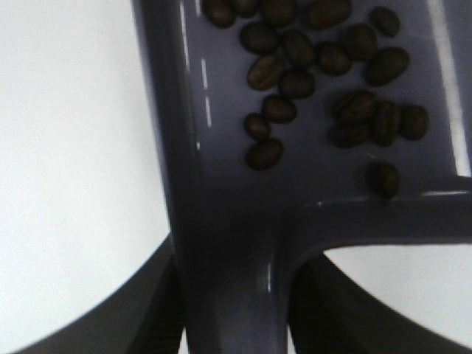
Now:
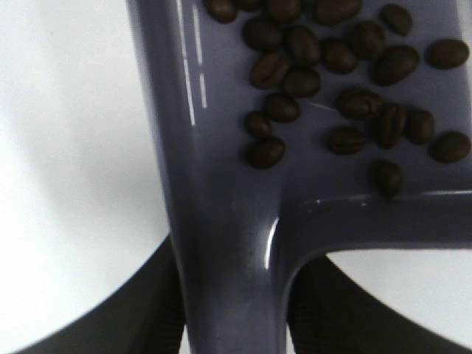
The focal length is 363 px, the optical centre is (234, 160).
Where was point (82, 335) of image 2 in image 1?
on the gripper
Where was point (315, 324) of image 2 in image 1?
on the gripper
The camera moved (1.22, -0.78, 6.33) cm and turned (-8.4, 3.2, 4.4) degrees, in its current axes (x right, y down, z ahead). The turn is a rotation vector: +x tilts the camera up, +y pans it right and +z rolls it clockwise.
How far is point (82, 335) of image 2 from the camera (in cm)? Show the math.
Same point in image 1: it moves with the camera, so can't triangulate
Depth ~ 6.4 cm
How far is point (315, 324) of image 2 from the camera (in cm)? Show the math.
Same point in image 1: it moves with the camera, so can't triangulate
Depth ~ 8.5 cm
